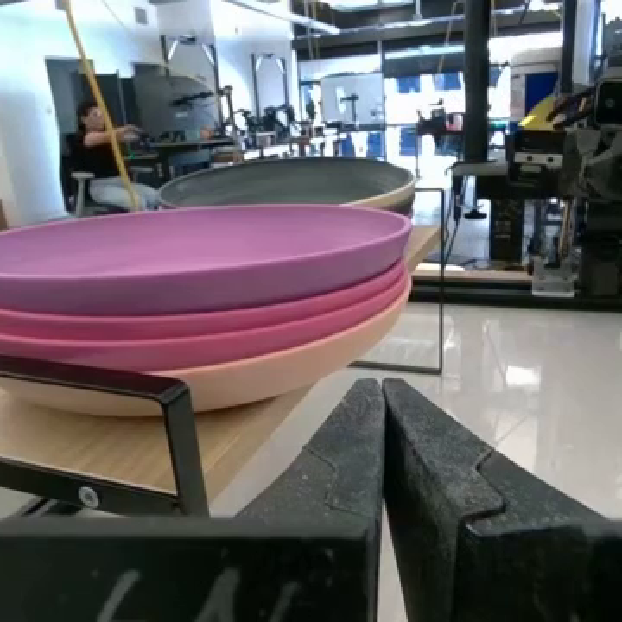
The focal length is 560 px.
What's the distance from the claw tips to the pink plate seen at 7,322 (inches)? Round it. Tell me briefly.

Measured from the fingertips, the pink plate seen at 7,322 is 5 inches away.

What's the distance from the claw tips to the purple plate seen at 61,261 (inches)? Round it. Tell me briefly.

Measured from the fingertips, the purple plate seen at 61,261 is 9 inches away.

